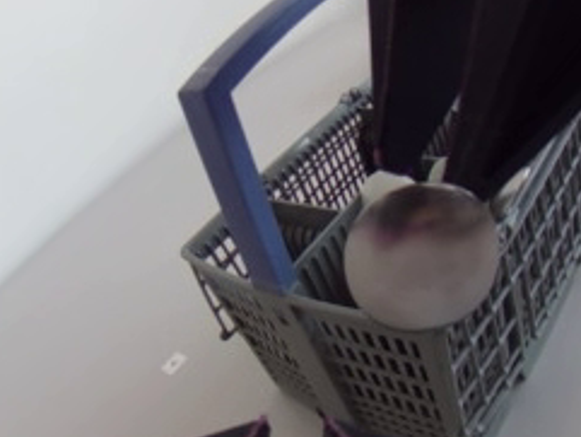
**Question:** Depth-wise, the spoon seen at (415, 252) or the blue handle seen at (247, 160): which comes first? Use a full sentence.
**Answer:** From the camera's viewpoint, the closer of the spoon seen at (415, 252) and the blue handle seen at (247, 160) is the spoon.

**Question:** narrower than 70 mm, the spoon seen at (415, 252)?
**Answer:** Yes.

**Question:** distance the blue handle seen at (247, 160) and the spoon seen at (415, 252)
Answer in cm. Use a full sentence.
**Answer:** As the crow flies, the blue handle seen at (247, 160) to the spoon seen at (415, 252) is 8.3 cm.

